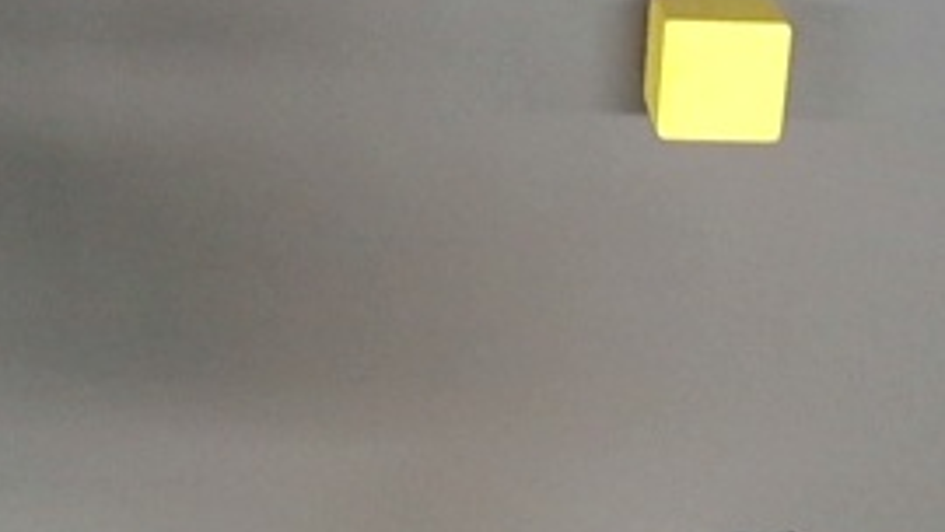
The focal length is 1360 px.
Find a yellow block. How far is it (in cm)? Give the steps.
Position in the image: (719, 71)
Opposite edges: (645, 63), (789, 69)
Span in pixels = sqrt((789 - 645)^2 + (69 - 63)^2) = 144 px
Actual span: about 5.5 cm
Depth = focal length * actual span / span in pixels = 1360 * 5.5 / 144 = 51.9 cm
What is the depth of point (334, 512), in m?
0.661
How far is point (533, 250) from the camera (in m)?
0.609
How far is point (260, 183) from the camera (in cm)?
60.6
